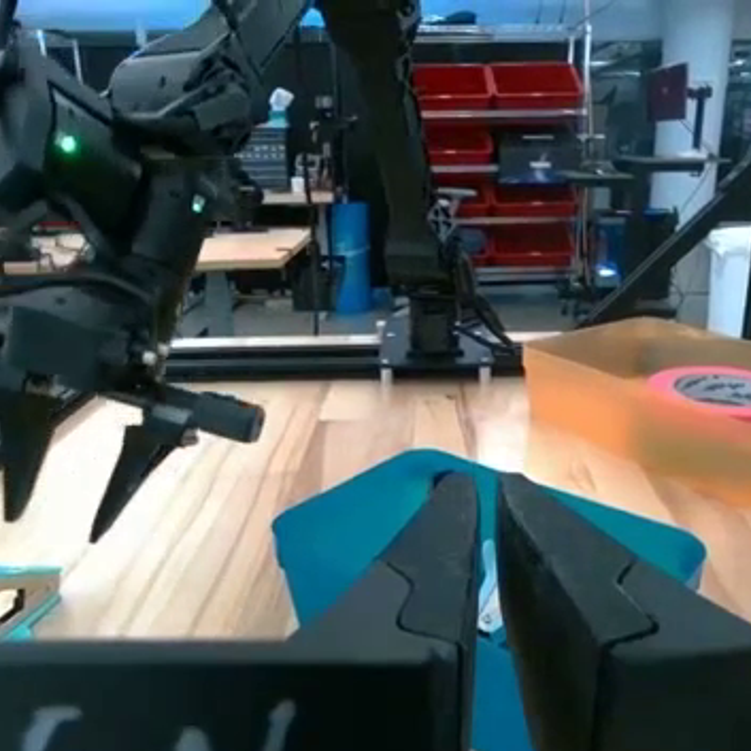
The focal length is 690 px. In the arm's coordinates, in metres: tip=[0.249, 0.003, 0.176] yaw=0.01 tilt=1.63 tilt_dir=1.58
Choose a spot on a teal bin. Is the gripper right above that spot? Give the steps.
Teal bin: pixel (339, 528)
Spot straight below the gripper: below the picture
Offset right in the picture ~ -0.061 m
Offset up in the picture ~ 0.240 m
Picture right, in the arm's axes = (cos(yaw), sin(yaw)) = (cos(0.01), sin(0.01)) = (1.000, 0.010)
Picture up, in the arm's axes = (-sin(yaw), cos(yaw)) = (-0.010, 1.000)
Move = offset right * picture right + offset up * picture up = -0.061 * (1.000, 0.010) + 0.240 * (-0.010, 1.000) = (-0.063, 0.239) m
New position = tip + move = (0.249, 0.003) + (-0.063, 0.239) = (0.186, 0.242) m
Length of the move = sqrt((-0.063)**2 + 0.239**2) = 0.247 m
Lined up (within 0.02 m)? 0.247 >= 0.02, so no
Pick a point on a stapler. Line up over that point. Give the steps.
Stapler: pixel (22, 588)
Spot straight below the gripper: below the picture
Offset right in the picture ~ -0.237 m
Offset up in the picture ~ 0.230 m
Picture right, in the arm's axes = (cos(yaw), sin(yaw)) = (cos(0.01), sin(0.01)) = (1.000, 0.010)
Picture up, in the arm's axes = (-sin(yaw), cos(yaw)) = (-0.010, 1.000)
Move = offset right * picture right + offset up * picture up = -0.237 * (1.000, 0.010) + 0.230 * (-0.010, 1.000) = (-0.239, 0.228) m
New position = tip + move = (0.249, 0.003) + (-0.239, 0.228) = (0.010, 0.231) m
Length of the move = sqrt((-0.239)**2 + 0.228**2) = 0.330 m
Already lined up (within 0.02 m)? 0.330 >= 0.02, so no
